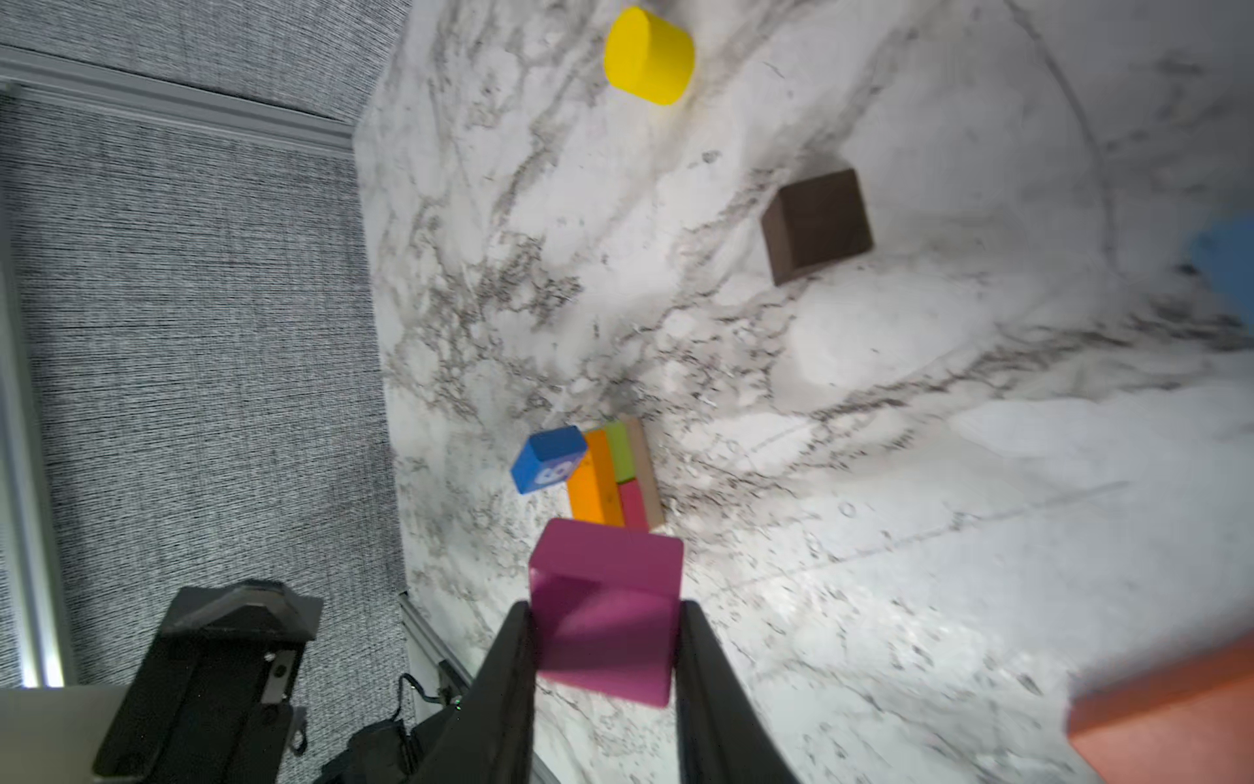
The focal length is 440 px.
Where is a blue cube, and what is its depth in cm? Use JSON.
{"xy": [546, 464], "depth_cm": 20.8}
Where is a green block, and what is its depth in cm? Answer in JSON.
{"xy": [620, 447], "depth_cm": 23.9}
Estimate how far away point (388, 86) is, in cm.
53.4
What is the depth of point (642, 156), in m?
0.235
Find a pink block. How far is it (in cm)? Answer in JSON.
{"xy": [607, 575], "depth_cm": 8.3}
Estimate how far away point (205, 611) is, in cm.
19.3
